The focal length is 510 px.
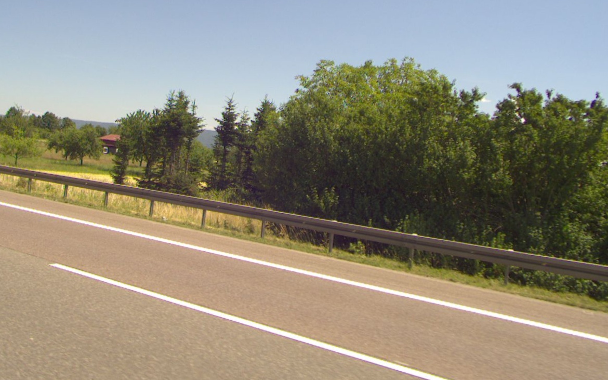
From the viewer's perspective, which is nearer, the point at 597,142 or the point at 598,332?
the point at 598,332

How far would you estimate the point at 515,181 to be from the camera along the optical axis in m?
16.2

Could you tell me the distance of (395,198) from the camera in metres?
16.4

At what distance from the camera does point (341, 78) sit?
122 ft

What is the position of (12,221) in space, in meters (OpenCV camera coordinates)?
(-6.22, 0.66, 10.27)

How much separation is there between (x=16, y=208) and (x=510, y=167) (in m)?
13.7

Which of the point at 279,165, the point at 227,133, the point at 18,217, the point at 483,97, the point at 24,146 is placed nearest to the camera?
the point at 18,217

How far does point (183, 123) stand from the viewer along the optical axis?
31.3 metres

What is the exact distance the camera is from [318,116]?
17.0 m

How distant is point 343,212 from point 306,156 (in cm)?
234

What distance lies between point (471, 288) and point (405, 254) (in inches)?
160

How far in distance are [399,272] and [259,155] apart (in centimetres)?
757

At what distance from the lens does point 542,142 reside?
593 inches

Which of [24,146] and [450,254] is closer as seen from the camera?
[450,254]

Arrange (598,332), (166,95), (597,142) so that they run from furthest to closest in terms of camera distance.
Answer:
(166,95), (597,142), (598,332)

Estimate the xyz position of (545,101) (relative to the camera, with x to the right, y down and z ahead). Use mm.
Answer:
(7054, -2543, 16225)

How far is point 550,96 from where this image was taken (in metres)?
16.3

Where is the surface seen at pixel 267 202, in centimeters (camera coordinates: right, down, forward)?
(-136, 44, 1872)

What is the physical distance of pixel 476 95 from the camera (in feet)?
52.7

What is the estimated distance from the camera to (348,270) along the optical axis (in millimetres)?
10643

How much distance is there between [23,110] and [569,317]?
71719 mm

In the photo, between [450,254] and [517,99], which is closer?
[450,254]

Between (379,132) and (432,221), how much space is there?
319 cm
